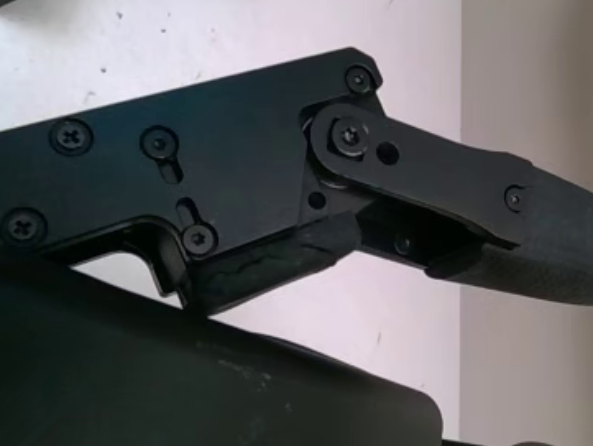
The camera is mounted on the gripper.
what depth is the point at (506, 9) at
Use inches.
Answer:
28.4 inches
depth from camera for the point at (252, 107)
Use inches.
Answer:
3.4 inches
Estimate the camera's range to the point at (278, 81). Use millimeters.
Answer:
88 millimeters
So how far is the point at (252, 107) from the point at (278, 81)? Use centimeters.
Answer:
0.6 centimeters
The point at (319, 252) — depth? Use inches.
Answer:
3.4 inches
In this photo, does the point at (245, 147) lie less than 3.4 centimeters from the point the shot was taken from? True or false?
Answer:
false
